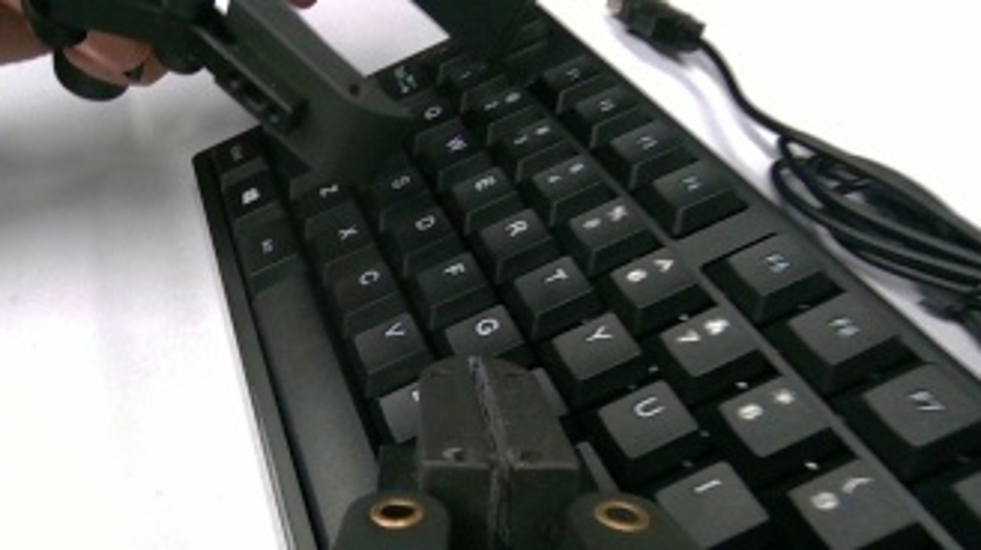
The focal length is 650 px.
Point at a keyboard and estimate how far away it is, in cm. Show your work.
Position in the image: (554, 243)
Edges: (219, 263), (979, 377)
Size in pixels = sqrt((979 - 219)^2 + (377 - 263)^2) = 769 px
True size: about 17.2 cm
Depth = focal length * true size / size in pixels = 650 * 17.2 / 769 = 14.5 cm
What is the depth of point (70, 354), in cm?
19.6
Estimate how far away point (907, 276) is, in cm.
14.2
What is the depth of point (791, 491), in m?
0.11
